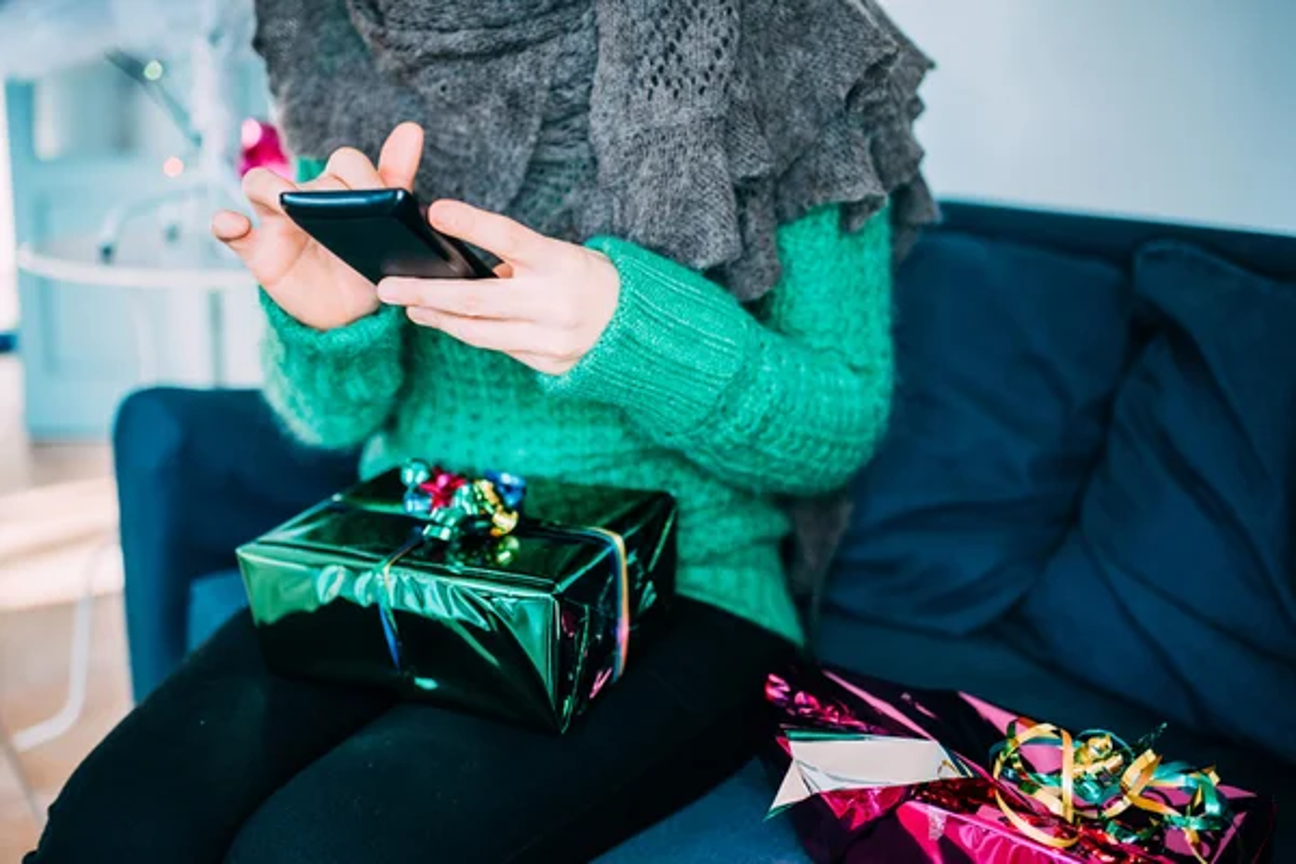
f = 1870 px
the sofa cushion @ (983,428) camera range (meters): 1.55
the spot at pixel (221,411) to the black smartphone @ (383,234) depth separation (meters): 0.51
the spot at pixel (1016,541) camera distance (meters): 1.54
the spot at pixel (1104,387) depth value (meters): 1.52
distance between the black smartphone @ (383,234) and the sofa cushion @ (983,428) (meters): 0.62
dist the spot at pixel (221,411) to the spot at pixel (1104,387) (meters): 0.75
